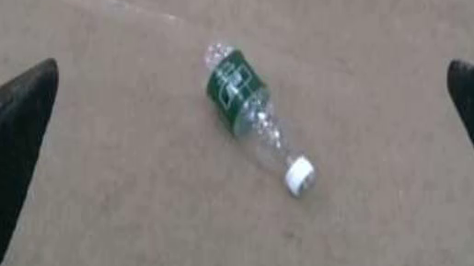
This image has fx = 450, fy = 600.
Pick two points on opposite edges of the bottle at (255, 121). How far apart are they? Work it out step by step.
Physical span ~ 23.2 cm
Edge pixels: (210, 45), (300, 195)
Apparent span = sqrt((300 - 210)**2 + (195 - 45)**2) = 175 px
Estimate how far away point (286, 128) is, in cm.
56.4
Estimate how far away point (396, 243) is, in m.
0.475
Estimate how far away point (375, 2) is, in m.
0.834
